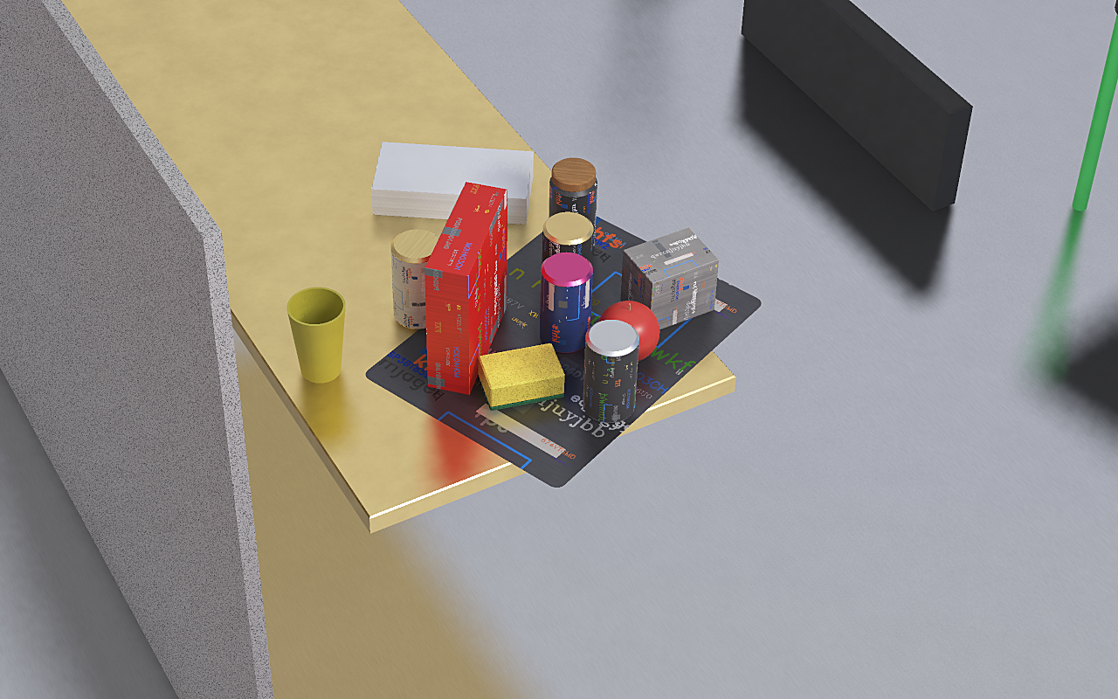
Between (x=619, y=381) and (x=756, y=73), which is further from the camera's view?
(x=756, y=73)

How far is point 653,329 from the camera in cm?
273.0

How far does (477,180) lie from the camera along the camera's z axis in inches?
116.64

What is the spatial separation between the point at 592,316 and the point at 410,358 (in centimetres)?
25.2

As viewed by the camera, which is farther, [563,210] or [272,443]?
[272,443]

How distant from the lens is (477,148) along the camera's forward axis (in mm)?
3016

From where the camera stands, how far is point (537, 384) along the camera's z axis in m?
2.686

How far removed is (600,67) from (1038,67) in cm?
89.6

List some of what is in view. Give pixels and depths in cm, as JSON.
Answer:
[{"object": "can", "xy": [565, 301], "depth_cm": 271.1}, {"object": "sponge", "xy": [521, 377], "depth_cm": 268.4}]

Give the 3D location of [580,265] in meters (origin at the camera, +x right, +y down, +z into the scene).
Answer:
(0.027, -0.107, 2.719)

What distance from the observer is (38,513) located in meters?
3.423

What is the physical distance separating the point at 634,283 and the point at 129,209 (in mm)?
708

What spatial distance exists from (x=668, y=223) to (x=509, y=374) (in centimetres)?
135.7

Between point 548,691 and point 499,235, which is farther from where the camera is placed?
point 548,691

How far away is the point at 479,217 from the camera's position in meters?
2.662

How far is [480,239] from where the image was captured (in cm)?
263.0

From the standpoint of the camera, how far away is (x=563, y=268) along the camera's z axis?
2713 millimetres

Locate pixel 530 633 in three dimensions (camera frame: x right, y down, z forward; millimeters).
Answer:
(-43, 432, 3264)
